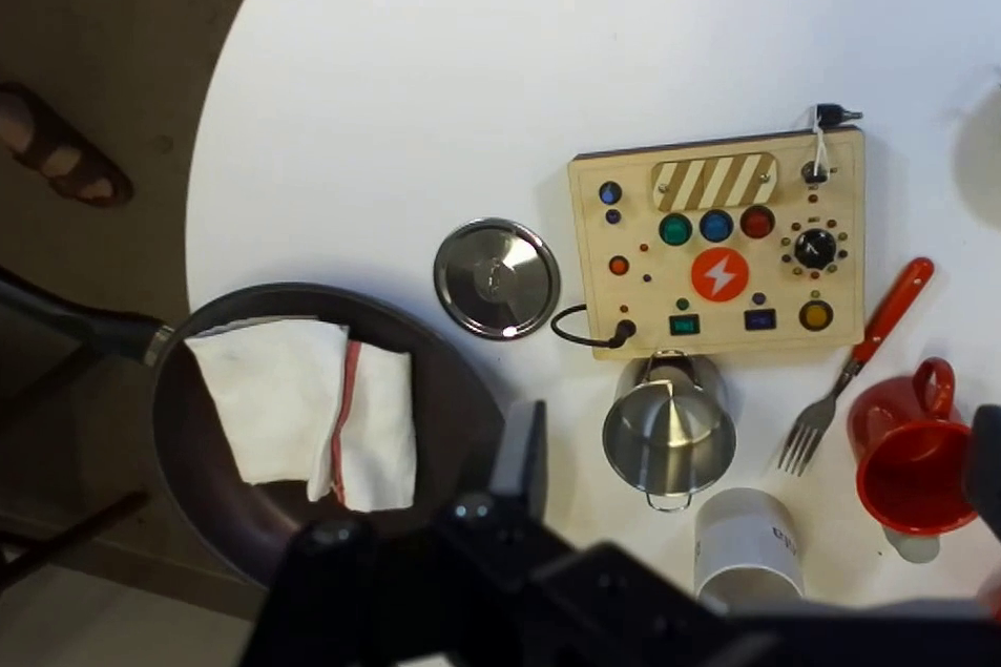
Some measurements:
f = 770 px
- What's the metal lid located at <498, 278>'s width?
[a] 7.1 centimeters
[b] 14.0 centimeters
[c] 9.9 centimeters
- [c] 9.9 centimeters
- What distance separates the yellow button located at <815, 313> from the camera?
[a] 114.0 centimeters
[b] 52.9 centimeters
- [b] 52.9 centimeters
